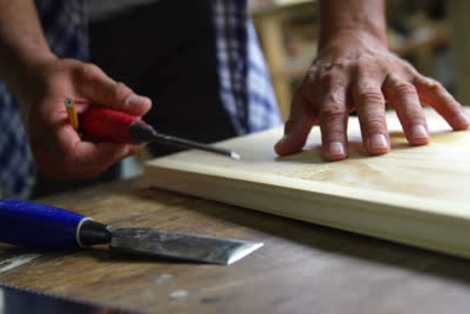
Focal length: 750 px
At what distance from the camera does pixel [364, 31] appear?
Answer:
0.894 metres
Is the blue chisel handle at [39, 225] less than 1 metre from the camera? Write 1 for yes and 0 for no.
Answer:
1
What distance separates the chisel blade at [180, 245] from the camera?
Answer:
0.619 metres
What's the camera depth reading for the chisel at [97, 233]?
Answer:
0.650 metres
